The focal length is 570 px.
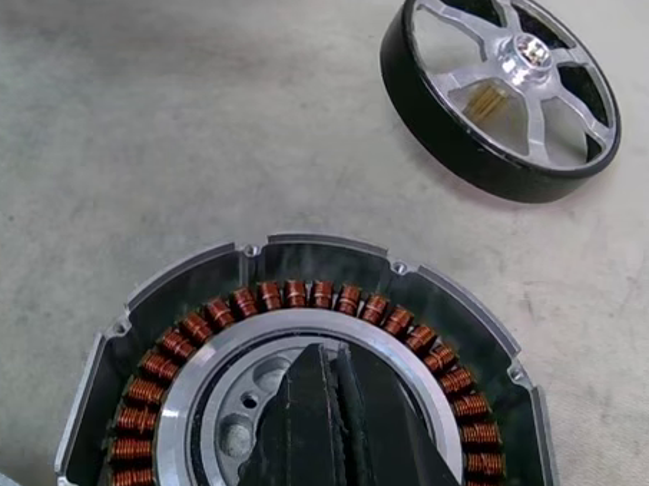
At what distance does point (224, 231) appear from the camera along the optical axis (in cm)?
16.1

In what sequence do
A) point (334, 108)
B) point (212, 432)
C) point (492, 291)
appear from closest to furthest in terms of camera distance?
point (212, 432)
point (492, 291)
point (334, 108)

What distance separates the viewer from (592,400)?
0.14 meters

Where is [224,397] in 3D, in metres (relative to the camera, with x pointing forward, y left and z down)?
(0.104, 0.019, 0.029)

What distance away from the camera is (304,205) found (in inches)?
6.78

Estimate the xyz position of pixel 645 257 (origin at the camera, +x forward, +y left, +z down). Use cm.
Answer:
(18.0, -9.7, 0.5)

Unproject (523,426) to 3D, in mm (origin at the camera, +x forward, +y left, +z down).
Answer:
(111, -38, 36)

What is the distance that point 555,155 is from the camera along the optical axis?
189 mm

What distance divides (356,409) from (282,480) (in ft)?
0.05

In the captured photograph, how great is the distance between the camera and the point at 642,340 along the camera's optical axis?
15.9cm

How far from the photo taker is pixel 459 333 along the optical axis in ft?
0.41

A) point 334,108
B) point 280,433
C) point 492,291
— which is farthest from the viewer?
point 334,108

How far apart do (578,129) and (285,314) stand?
5.05 inches

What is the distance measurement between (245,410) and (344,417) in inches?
1.28

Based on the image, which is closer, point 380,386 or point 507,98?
point 380,386

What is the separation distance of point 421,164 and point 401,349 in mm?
89

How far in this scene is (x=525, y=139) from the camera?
17.6 centimetres

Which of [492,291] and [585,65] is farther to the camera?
[585,65]

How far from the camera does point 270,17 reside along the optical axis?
9.37 inches

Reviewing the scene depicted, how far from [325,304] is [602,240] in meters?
0.10

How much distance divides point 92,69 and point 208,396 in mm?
146

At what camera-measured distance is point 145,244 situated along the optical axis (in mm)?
154
